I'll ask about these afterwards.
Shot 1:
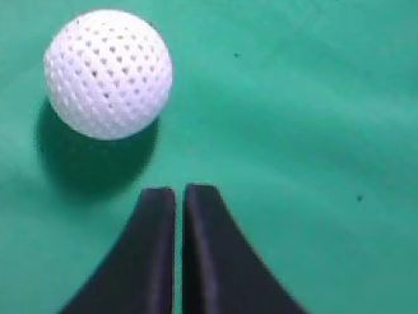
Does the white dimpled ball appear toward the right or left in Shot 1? left
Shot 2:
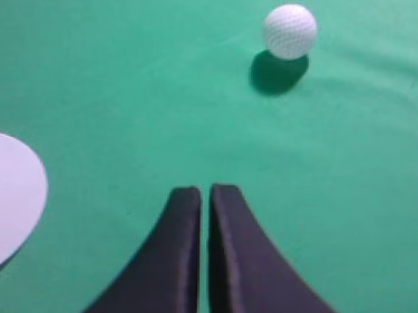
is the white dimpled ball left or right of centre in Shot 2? right
